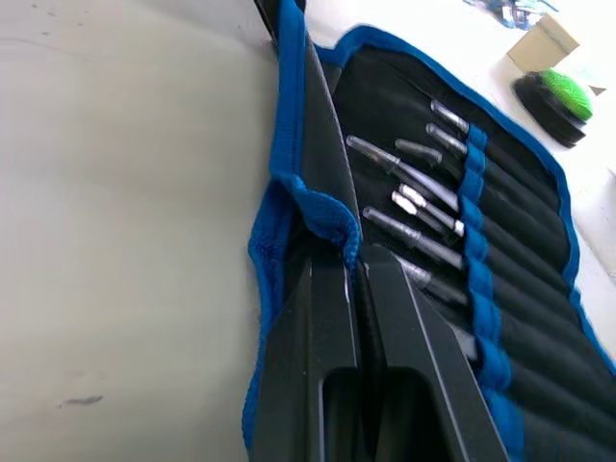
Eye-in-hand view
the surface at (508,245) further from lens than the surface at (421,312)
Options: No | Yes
Yes
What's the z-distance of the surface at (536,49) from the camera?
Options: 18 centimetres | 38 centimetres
38 centimetres
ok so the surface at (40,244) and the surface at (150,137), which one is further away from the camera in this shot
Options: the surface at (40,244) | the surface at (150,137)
the surface at (150,137)
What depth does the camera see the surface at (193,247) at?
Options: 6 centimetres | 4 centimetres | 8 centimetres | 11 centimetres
11 centimetres
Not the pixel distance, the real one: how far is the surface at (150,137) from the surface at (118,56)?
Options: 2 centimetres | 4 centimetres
4 centimetres
